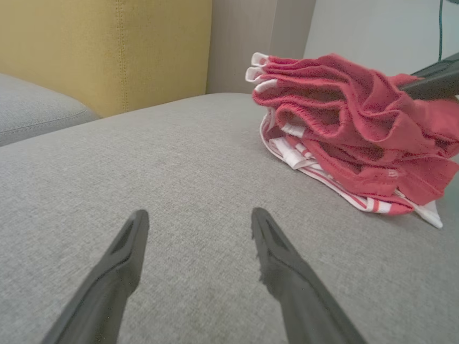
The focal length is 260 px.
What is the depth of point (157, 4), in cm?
51.6
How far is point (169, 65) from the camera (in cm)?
59.8
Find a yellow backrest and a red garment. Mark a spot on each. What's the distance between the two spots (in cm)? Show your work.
Yellow backrest: pixel (80, 39), depth: about 54.0 cm
Red garment: pixel (353, 124), depth: about 20.4 cm
Gap across the image: about 45.9 cm
Depth gap = 54.0 - 20.4 = 33.6 cm
Total distance = sqrt(gap across the image^2 + depth gap^2) = sqrt(45.9^2 + 33.6^2) = 56.9 cm
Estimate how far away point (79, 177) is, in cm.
21.4
